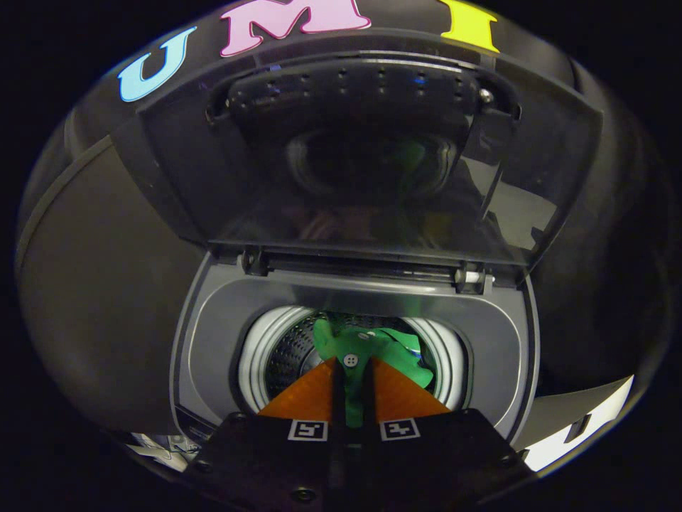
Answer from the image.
### Length of the straight line joining point (438, 272) and point (379, 394)?
A: 27 cm B: 50 cm C: 94 cm D: 14 cm
D

### Length of the straight line joining point (312, 424) and point (373, 268)?
A: 8 cm B: 17 cm
B

### Length of the straight line joining point (397, 269) and point (322, 264)?
A: 4 cm B: 7 cm
B

### Does point (383, 409) appear closer to the camera than point (397, 269) in this picture?
A: No B: Yes
B

### From where this photo was taken, how far away is point (438, 272)?
A: 8 cm B: 5 cm C: 20 cm D: 12 cm
C

### Point (379, 394) or point (322, 264), which one's closer?
A: point (379, 394) B: point (322, 264)
A

### Could you check if point (373, 268) is closer to the camera than 10 cm?
A: No B: Yes
A

### Say the depth of point (312, 424).
A: 7 cm B: 11 cm
A

